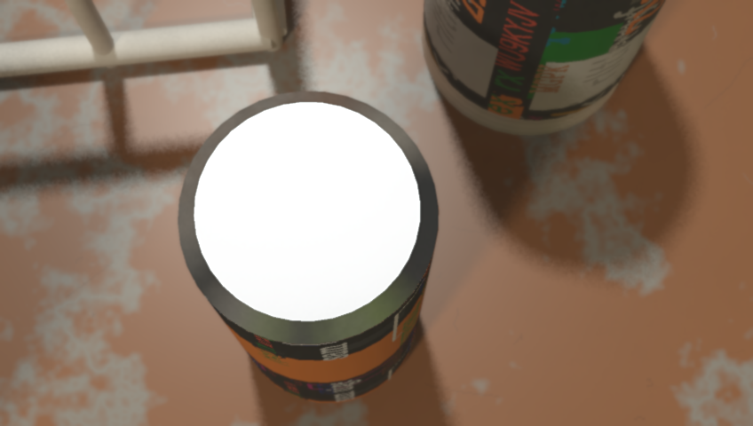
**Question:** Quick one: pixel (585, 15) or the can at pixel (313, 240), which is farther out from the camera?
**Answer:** pixel (585, 15)

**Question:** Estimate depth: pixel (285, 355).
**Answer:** 0.266 m

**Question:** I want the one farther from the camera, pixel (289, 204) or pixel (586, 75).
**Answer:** pixel (586, 75)

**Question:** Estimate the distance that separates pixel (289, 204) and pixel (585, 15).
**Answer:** 0.097 m

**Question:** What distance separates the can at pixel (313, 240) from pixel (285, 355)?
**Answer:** 0.033 m

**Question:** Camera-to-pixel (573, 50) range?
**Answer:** 0.321 m

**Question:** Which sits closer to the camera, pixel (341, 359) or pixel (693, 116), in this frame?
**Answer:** pixel (341, 359)

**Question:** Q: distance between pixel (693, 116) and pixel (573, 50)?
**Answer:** 0.089 m

